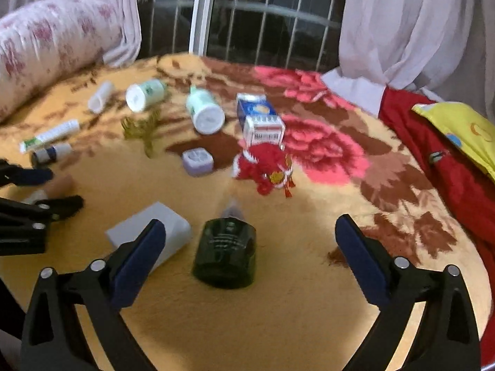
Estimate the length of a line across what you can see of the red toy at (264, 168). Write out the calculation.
True span ≈ 6.3 cm
Endpoints: (232, 166), (291, 171)
Span in pixels = sqrt((291 - 232)^2 + (171 - 166)^2) = 59 px
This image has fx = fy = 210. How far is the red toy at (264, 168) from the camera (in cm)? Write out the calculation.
Depth = focal length * true span / span in pixels = 210 * 6.3 / 59 = 22.4 cm
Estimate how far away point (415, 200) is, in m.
0.247
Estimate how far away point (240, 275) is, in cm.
11.2
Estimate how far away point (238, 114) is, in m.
0.353
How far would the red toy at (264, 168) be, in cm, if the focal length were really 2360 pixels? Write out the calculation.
Depth = focal length * true span / span in pixels = 2360 * 6.3 / 59 = 252.0 cm
